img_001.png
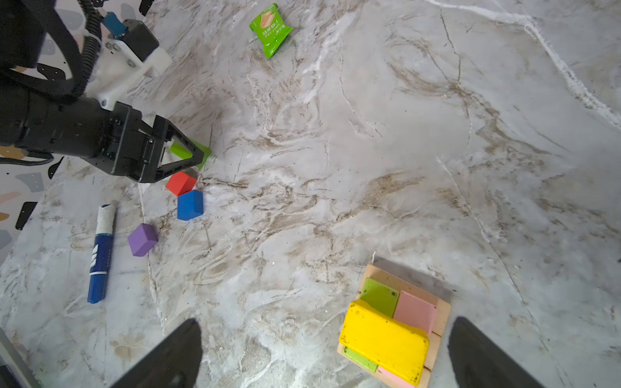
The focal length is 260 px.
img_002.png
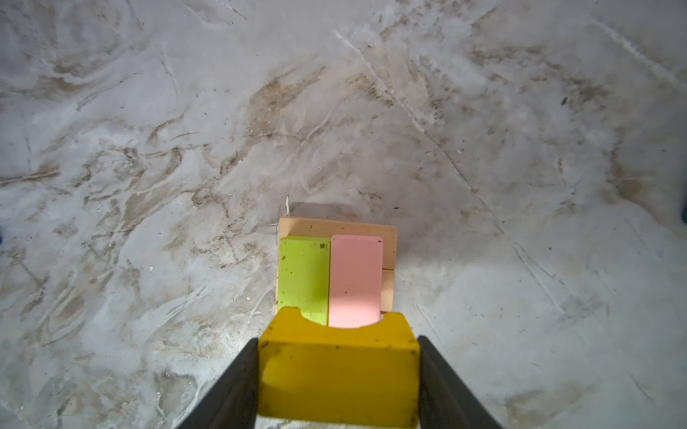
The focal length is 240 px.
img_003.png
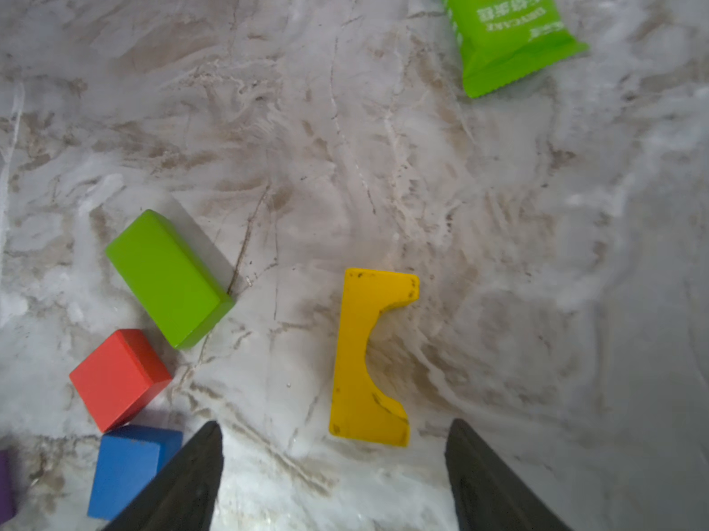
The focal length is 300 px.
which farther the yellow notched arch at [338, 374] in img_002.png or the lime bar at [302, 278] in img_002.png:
The lime bar.
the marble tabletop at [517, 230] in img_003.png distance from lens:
14.9 cm.
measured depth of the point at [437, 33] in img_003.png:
17.0 cm.
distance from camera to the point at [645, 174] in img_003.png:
15.2 cm.
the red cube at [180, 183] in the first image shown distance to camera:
36.5 cm.
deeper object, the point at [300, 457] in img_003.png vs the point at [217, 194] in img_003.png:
The point at [217, 194] in img_003.png.
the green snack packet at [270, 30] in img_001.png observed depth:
38.1 cm.
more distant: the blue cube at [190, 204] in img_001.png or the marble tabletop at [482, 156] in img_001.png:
The blue cube.
